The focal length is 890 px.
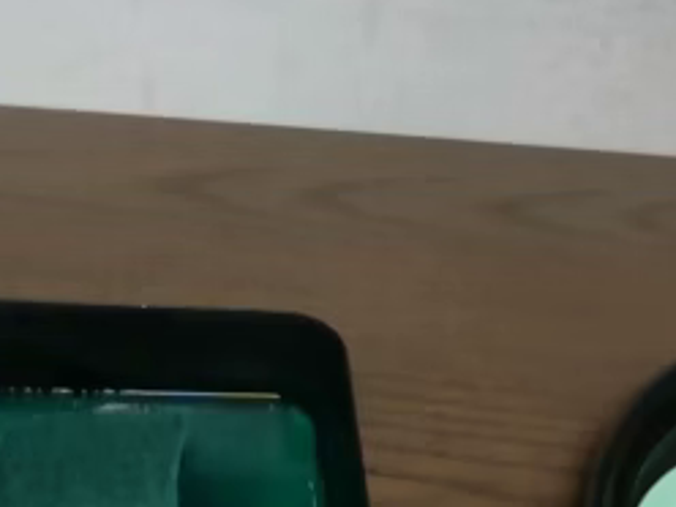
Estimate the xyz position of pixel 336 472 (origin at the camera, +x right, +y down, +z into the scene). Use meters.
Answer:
(-0.001, 0.079, 0.321)

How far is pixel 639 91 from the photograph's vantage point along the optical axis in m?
0.624

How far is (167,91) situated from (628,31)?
12.39 inches

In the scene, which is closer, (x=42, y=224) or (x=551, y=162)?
(x=42, y=224)

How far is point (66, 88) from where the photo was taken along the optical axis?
0.592 metres

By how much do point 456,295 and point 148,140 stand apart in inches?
9.38

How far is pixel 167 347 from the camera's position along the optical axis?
0.354 meters

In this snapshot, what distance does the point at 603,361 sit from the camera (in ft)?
1.387

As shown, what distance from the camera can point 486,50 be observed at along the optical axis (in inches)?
23.57

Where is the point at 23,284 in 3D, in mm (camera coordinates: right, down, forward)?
(-150, 15, 424)

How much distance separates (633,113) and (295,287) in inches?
12.62

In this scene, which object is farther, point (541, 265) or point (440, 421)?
point (541, 265)

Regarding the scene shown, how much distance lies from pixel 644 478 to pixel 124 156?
35.9 cm

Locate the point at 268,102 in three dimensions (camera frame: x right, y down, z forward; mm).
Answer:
(-48, -104, 608)

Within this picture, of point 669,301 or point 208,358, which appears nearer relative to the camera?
point 208,358

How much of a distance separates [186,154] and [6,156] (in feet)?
0.355

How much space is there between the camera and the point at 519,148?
63.2 cm

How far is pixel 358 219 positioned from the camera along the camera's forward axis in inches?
20.34

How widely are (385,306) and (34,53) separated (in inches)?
11.99

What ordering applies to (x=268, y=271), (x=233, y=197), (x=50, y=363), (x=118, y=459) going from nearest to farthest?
1. (x=118, y=459)
2. (x=50, y=363)
3. (x=268, y=271)
4. (x=233, y=197)

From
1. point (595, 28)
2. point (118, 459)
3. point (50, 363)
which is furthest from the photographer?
point (595, 28)

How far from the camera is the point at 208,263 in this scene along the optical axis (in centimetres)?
45.8

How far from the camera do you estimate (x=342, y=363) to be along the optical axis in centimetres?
33.4
